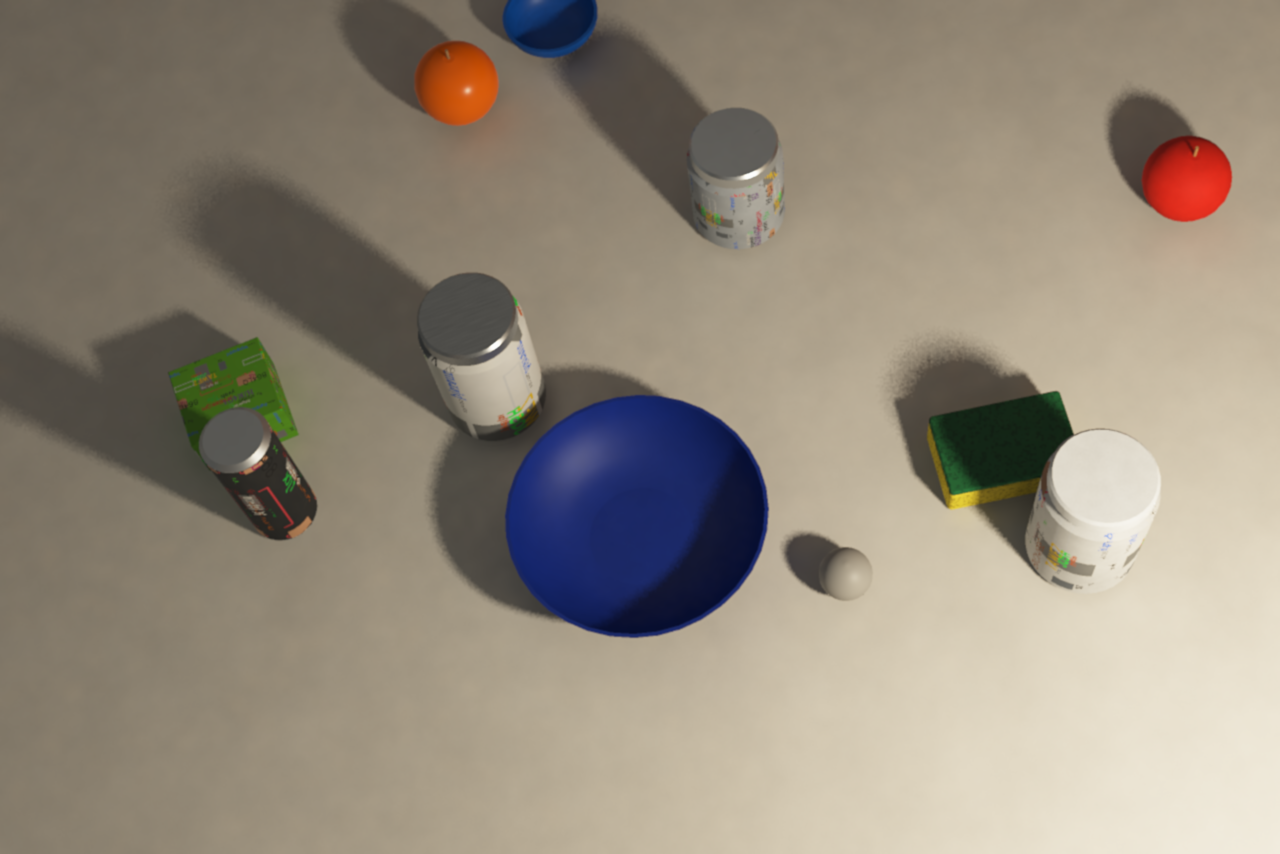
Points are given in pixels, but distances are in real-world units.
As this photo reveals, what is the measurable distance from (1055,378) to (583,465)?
378 millimetres

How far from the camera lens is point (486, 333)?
1.208 metres

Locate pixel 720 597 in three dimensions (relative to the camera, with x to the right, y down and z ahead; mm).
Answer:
(59, 125, 1209)

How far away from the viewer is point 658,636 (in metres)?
1.234

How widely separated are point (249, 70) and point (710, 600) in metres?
0.687

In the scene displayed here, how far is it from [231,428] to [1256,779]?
76.6cm

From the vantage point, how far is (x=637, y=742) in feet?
3.934

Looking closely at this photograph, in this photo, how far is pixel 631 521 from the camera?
1274mm

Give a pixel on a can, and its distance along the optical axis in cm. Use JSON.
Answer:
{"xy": [258, 473], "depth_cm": 119.8}

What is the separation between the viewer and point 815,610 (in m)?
1.231

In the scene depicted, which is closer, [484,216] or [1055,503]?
[1055,503]

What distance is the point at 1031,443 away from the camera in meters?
1.239

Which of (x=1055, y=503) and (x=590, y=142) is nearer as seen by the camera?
(x=1055, y=503)

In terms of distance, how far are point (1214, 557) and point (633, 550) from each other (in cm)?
43.2

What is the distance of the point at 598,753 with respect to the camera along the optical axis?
119.8cm

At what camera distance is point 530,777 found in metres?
1.195

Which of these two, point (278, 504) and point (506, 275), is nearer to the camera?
point (278, 504)

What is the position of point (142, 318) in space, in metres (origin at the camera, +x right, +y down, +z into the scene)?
(-0.425, -0.093, 1.409)
